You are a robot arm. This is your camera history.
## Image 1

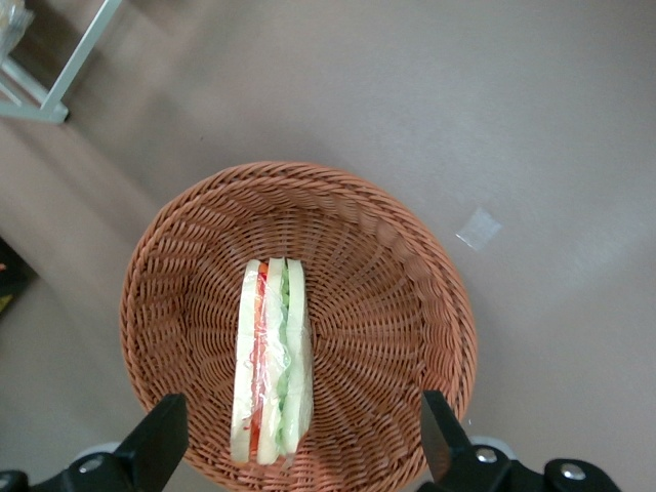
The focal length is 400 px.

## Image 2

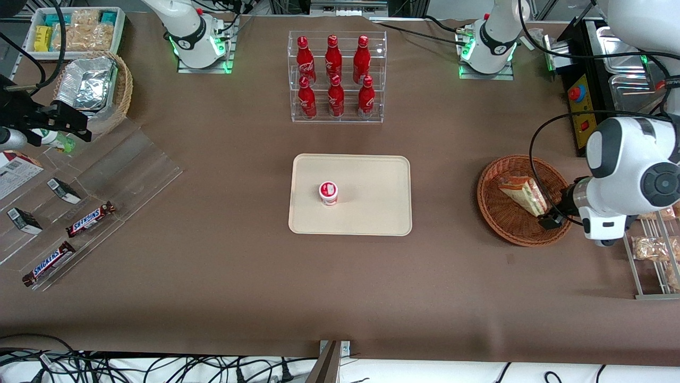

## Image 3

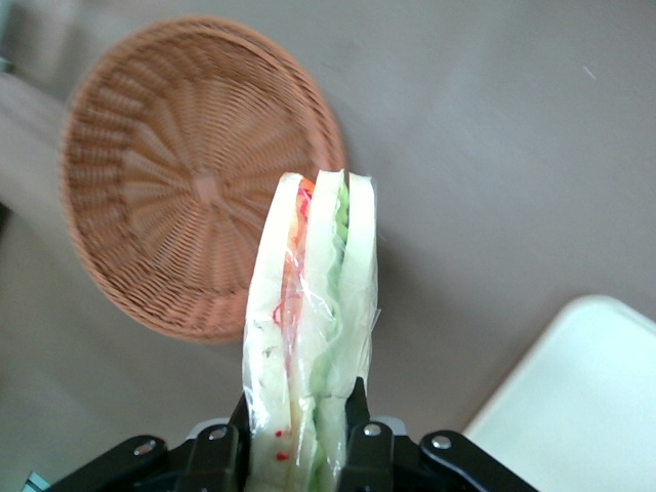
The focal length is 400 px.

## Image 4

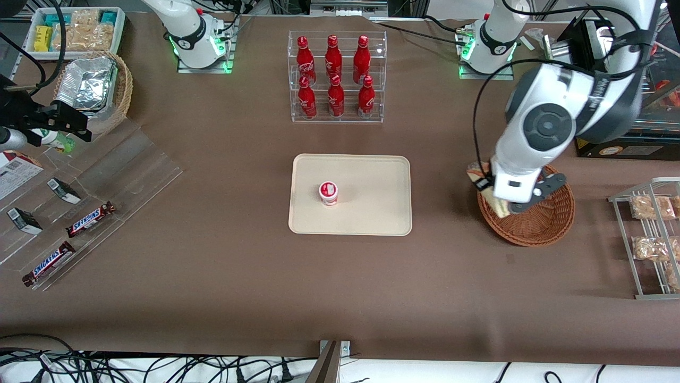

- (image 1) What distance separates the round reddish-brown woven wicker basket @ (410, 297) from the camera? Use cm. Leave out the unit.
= 33.8
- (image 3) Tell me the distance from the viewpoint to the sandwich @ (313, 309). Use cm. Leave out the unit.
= 15.1
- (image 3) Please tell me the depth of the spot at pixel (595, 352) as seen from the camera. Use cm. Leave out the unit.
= 35.3
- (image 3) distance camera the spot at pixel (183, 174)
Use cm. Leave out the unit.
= 40.9
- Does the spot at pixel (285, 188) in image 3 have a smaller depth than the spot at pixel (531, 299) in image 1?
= Yes
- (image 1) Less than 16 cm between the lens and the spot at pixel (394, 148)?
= No
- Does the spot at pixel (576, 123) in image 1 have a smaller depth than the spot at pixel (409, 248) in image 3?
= Yes
